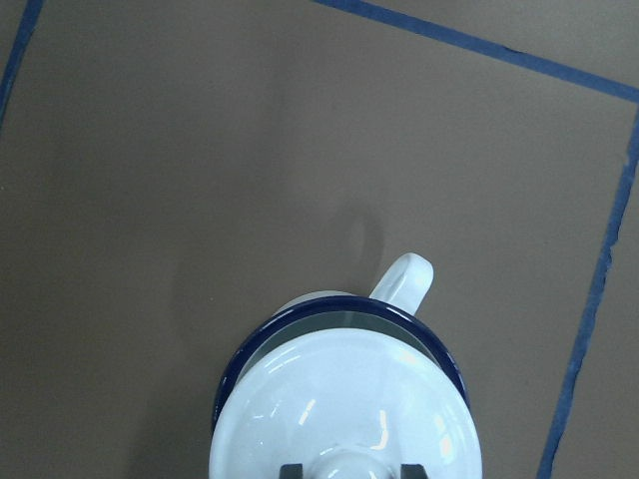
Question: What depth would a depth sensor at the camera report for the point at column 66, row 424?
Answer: approx. 11.3 in

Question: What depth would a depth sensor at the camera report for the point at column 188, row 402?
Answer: approx. 11.5 in

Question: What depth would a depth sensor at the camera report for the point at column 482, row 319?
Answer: approx. 11.8 in

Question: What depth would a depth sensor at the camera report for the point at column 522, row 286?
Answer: approx. 11.8 in

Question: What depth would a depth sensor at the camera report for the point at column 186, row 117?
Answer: approx. 11.6 in

